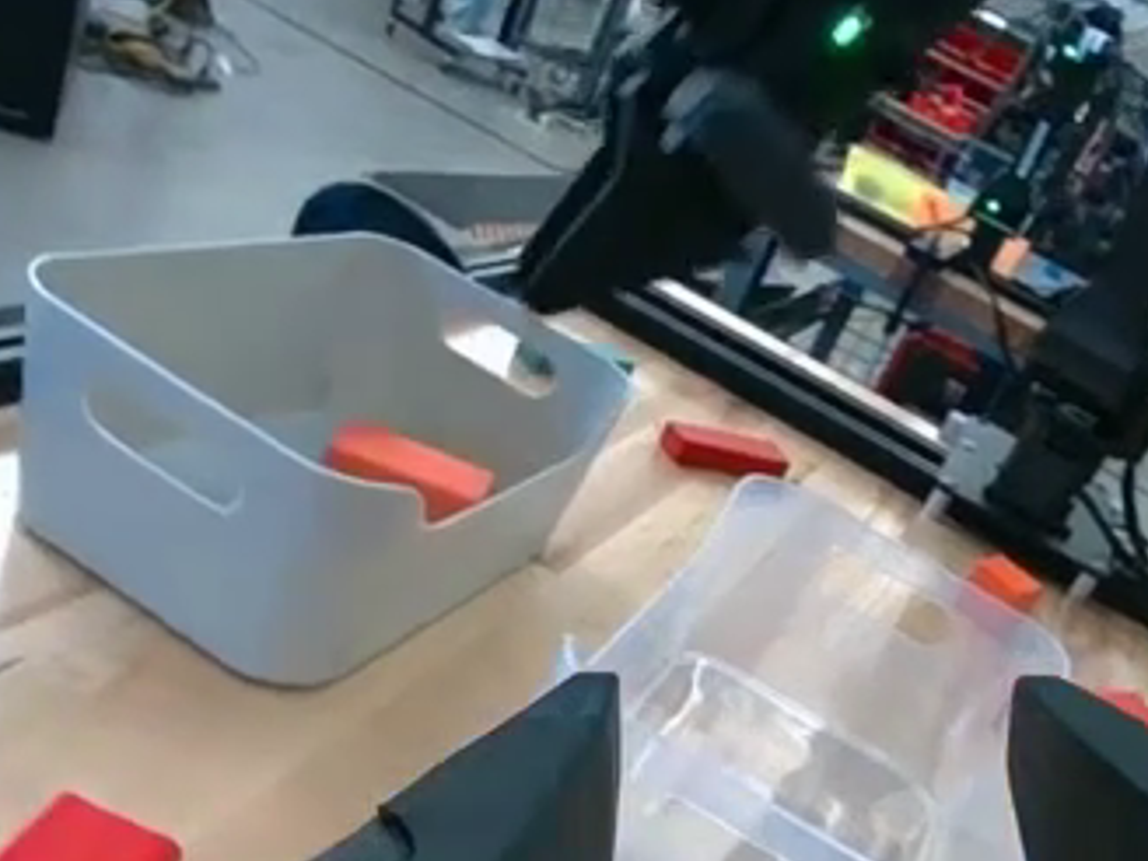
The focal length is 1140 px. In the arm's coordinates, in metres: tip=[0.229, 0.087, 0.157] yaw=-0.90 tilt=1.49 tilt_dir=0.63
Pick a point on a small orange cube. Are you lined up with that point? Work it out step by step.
Small orange cube: at (456, 477)
Going straight down, the gripper lands: below the image
Gap right in the image ≈ -0.065 m
Gap up in the image ≈ 0.313 m
Image right, in the arm's axes = (cos(yaw), sin(yaw)) = (cos(-0.90), sin(-0.90)) = (0.622, -0.783)
Image up, in the arm's axes = (-sin(yaw), cos(yaw)) = (0.783, 0.622)
Move = gap right · image right + gap up · image up = -0.065 · (0.622, -0.783) + 0.313 · (0.783, 0.622) = (0.205, 0.246) m
Goal = tip + move = (0.229, 0.087) + (0.205, 0.246) = (0.434, 0.333) m
Length of the move = √(0.205² + 0.246²) = 0.320 m
Lined up (within 0.02 m)? 0.320 ≥ 0.02, so no
